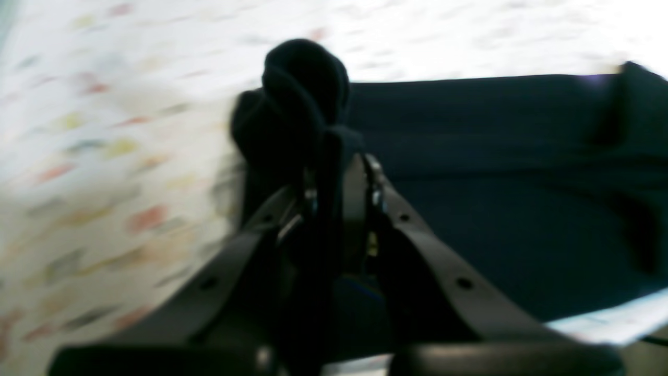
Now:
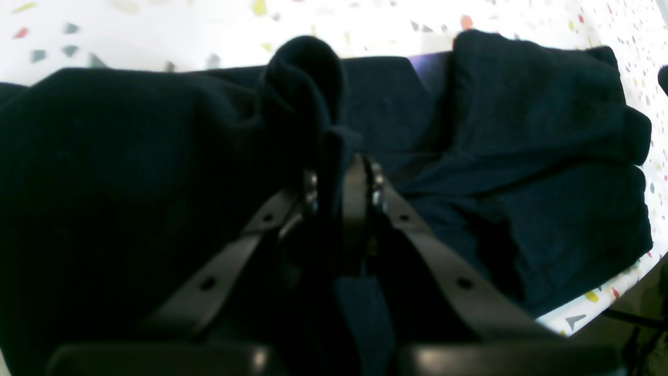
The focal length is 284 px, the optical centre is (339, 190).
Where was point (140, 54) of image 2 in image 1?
[414, 65]
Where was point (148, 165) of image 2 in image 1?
[432, 124]
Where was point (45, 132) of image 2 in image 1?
[384, 101]
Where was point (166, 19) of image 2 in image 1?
[428, 45]
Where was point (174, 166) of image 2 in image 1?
[444, 126]
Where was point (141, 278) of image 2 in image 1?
[427, 186]
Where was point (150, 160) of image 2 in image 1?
[433, 121]
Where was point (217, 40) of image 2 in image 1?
[453, 58]
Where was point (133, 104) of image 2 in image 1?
[425, 90]
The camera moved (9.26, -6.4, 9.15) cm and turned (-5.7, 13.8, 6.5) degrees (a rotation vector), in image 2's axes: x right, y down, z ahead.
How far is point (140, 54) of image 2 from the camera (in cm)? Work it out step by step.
Same point in image 1: (414, 65)
Lens distortion: small
With the camera's turn undone = (414, 65) rotated by (5.7, -13.8, -6.5) degrees = (330, 30)
Parallax in x = 330 - 140 = 190 px
Pixels from centre = 330 - 339 = -9 px
Depth = (focal length * move right - pixels from centre * move ahead) / parallax = (284 * 9.26 - (-9) * 9.15) / 190 = (2629.84 - (-82.35)) / 190 = 2712.19 / 190 = 14.3 cm
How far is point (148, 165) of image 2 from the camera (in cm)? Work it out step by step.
Same point in image 1: (432, 124)
Lens distortion: small
With the camera's turn undone = (432, 124) rotated by (5.7, -13.8, -6.5) degrees = (353, 91)
Parallax in x = 353 - 148 = 205 px
Pixels from centre = 353 - 339 = 14 px
Depth = (focal length * move right - pixels from centre * move ahead) / parallax = (284 * 9.26 - 14 * 9.15) / 205 = (2629.84 - 128.1) / 205 = 2501.74 / 205 = 12.2 cm
